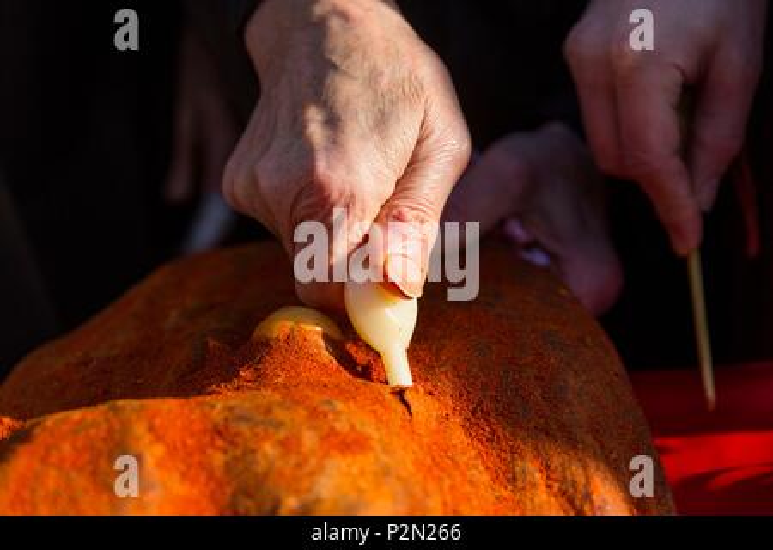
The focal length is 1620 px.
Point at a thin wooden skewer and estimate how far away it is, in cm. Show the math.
Position in the image: (701, 327)
Edge pixels: (693, 251), (712, 409)
Apparent size = √((712 − 693)² + (409 − 251)²) = 159 px
Physical size ≈ 7.2 cm
Distance = focal length × physical size ÷ apparent size = 1620 × 7.2 ÷ 159 = 73.4 cm
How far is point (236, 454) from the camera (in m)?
0.539
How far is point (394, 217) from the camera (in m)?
0.619
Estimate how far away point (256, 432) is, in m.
0.543
